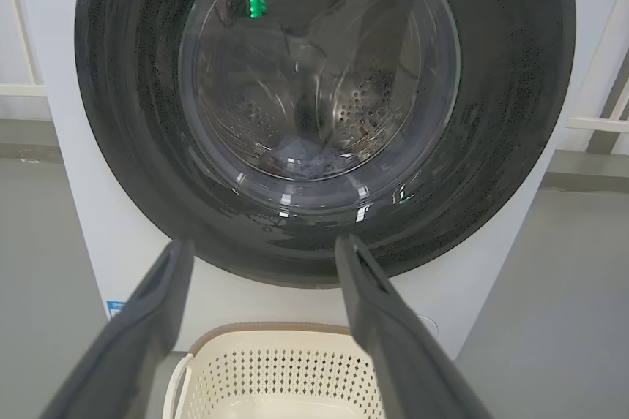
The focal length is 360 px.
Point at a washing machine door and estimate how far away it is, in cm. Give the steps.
Location: (136, 112)
Endpoints: (85, 108), (560, 108)
Size in pixels = 560 - 85 = 475 px
Physical size ~ 44.9 cm
Distance from the camera = focal length * physical size / size in pixels = 360 * 44.9 / 475 = 34.0 cm
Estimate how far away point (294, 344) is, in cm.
50.1
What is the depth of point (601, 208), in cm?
106.1
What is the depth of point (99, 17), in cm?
30.8
